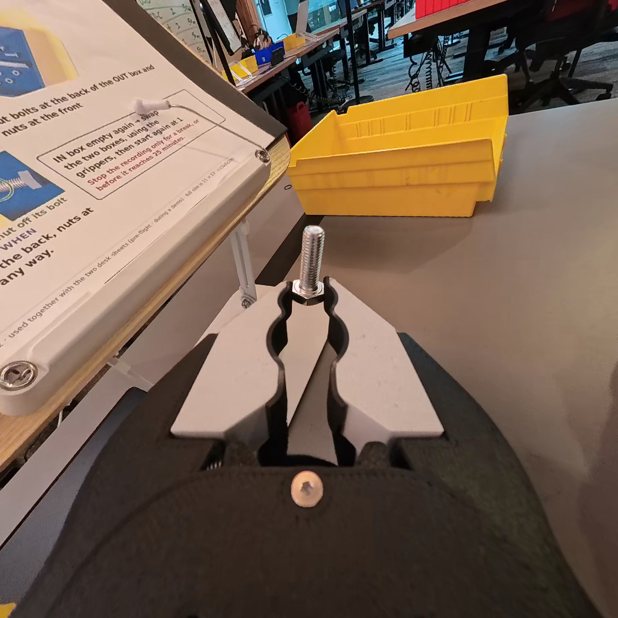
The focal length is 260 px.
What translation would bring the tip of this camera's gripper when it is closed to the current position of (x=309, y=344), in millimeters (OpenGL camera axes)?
(1, -55, -136)

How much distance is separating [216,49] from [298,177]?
1.179 metres

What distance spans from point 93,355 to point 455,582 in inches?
6.27

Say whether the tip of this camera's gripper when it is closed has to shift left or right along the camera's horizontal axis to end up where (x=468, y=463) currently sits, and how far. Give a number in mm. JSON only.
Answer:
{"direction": "right", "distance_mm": 35}

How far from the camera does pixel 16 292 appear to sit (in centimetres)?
12.3

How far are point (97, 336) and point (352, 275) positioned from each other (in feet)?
0.912

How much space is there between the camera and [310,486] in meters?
0.052

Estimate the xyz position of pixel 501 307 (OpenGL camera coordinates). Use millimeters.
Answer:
(190, 1, -256)

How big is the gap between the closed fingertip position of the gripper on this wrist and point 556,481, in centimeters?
20.5

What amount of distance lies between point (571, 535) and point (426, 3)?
72.46 inches

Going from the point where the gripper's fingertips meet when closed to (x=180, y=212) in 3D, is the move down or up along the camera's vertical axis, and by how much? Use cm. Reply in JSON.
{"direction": "up", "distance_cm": 4.7}

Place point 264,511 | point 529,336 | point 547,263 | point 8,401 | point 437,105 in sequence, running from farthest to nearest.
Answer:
point 437,105 → point 547,263 → point 529,336 → point 8,401 → point 264,511

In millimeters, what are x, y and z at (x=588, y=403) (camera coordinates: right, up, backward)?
(203, -69, -189)

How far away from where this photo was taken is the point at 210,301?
1.292ft

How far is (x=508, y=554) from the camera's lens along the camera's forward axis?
0.041m

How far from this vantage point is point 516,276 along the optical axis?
0.273m

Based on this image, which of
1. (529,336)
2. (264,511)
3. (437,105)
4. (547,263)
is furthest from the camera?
(437,105)

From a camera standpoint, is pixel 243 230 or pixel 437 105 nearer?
pixel 243 230

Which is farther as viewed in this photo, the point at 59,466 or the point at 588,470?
the point at 59,466

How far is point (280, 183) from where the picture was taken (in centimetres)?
60.8

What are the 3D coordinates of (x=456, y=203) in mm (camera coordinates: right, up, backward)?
(195, 139, -343)

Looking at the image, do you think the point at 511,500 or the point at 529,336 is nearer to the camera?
the point at 511,500

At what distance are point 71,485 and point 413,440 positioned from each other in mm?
365

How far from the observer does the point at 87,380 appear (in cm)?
13.1

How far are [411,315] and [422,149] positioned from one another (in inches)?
7.72

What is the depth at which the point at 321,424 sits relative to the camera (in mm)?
233

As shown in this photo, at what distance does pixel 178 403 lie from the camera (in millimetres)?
69
